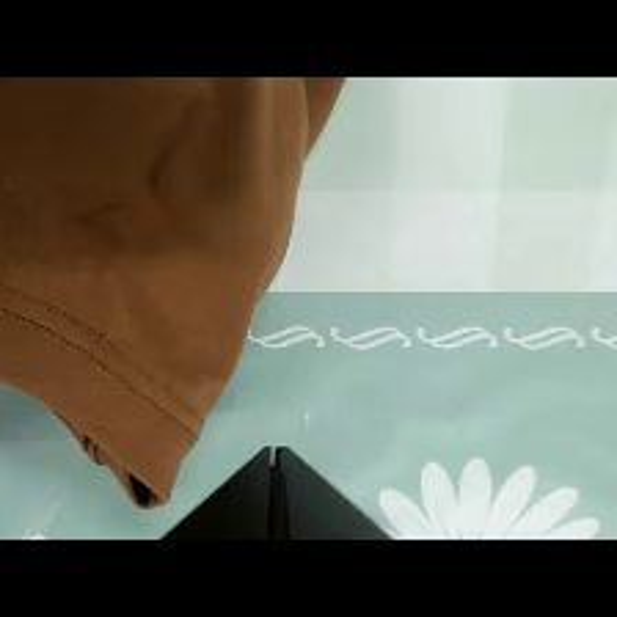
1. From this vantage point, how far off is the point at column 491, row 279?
0.26 m
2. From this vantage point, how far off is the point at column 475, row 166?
0.25 m
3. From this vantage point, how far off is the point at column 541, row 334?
0.27 m
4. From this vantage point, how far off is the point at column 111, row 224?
0.23 m
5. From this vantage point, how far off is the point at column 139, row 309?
0.23 m
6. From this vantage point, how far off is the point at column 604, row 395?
0.27 m
